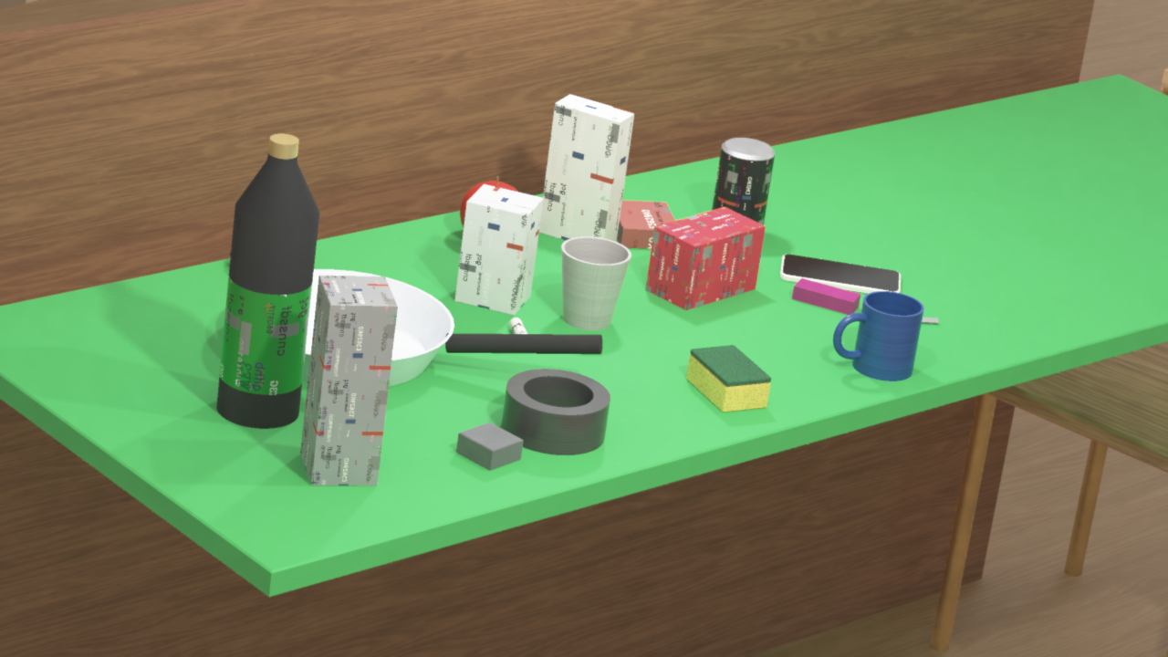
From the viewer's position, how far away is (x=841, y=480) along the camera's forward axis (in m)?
5.19

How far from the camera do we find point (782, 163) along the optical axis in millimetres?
4611

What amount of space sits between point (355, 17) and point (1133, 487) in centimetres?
217.2

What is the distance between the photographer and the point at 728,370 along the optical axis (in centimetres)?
390.3

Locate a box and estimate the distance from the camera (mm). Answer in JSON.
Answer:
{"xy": [641, 222], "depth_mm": 4297}

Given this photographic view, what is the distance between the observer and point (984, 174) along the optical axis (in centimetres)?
466.8

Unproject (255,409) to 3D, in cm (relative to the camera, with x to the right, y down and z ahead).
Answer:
(-34.5, 8.5, 370.3)

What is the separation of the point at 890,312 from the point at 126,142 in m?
0.90

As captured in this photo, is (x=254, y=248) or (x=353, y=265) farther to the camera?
(x=353, y=265)

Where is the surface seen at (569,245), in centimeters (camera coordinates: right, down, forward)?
(-1.6, -9.5, 405.9)

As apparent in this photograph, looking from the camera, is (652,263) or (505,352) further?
(652,263)

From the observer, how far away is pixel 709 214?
13.762 ft

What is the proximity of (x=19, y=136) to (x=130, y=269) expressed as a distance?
0.26m

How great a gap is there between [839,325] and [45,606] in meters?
1.02

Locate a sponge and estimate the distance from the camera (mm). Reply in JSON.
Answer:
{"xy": [728, 378], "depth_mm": 3886}

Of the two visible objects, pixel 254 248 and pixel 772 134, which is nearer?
pixel 254 248

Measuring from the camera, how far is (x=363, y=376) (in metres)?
3.57

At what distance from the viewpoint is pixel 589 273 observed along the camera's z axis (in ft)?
13.15

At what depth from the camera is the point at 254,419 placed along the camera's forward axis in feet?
12.16
